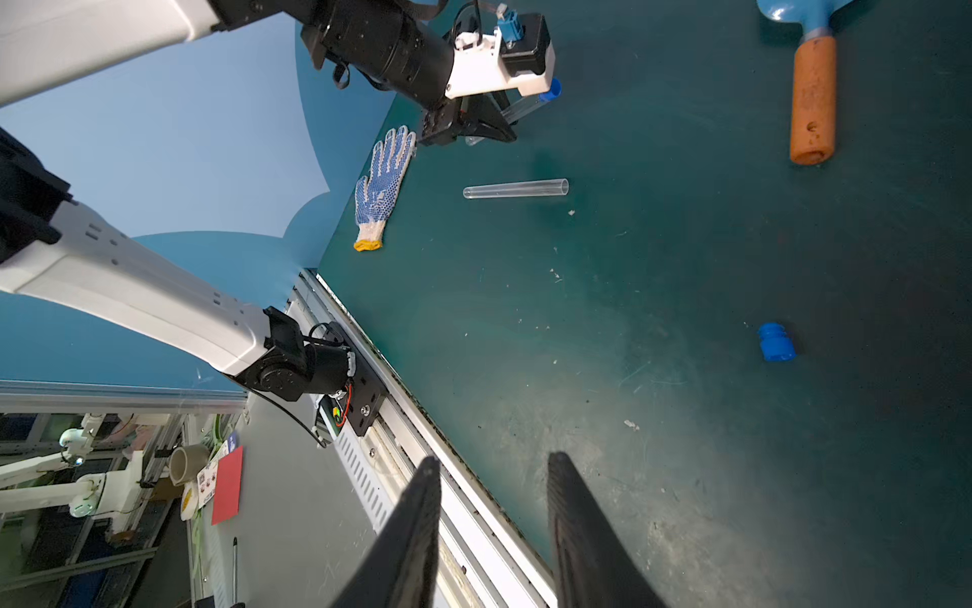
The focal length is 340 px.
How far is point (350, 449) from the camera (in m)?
0.466
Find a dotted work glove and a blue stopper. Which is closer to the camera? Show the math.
Dotted work glove: pixel (376, 191), depth ≈ 60.4 cm
Blue stopper: pixel (774, 340), depth ≈ 21.3 cm
Depths: 21.3 < 60.4
Closer to the camera: blue stopper
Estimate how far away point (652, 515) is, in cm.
24.0
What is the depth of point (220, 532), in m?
0.636
